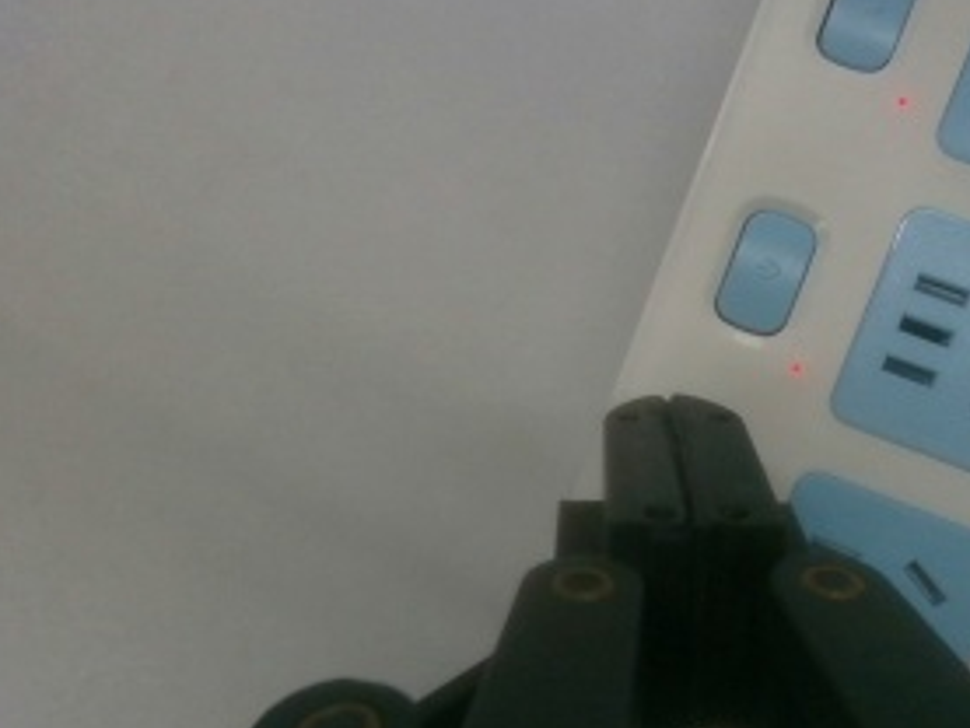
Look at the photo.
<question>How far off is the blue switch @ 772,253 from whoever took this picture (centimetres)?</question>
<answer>11.6 cm</answer>
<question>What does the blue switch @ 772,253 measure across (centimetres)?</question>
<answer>1.1 cm</answer>
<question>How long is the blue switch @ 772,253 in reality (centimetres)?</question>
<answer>1.8 cm</answer>
